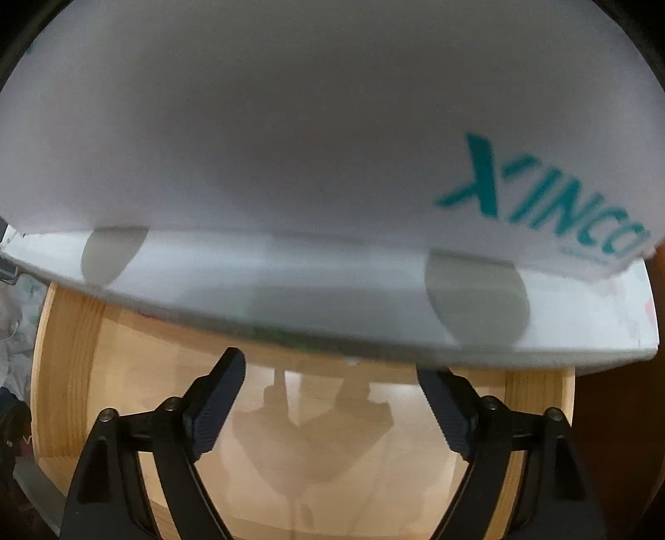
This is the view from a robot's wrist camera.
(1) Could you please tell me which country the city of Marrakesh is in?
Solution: Marrakesh is in Morocco.
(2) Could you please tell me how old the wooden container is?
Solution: I can't tell its age from the photo.
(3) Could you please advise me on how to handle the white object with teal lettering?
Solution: Grip it gently to avoid denting it.
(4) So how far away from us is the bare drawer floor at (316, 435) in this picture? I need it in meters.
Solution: Looks like 0.165 m.
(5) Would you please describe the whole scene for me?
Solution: A large white object with teal lettering fills the upper part of the view, above a light wooden container with an empty, shiny bottom. Two black gripper fingers reach in from the lower edge, and a shadow or reflection shows on the wood. Some pale material is partly visible at the left, and the area at the right is dark brown.
